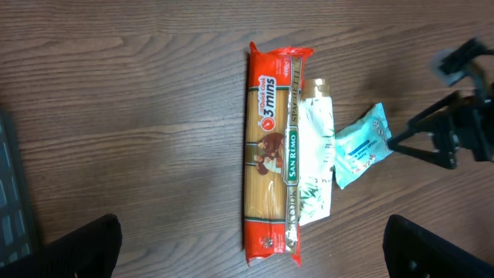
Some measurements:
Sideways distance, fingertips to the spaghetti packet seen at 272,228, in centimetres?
right: 3.3
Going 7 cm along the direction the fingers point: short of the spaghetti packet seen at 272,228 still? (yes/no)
yes
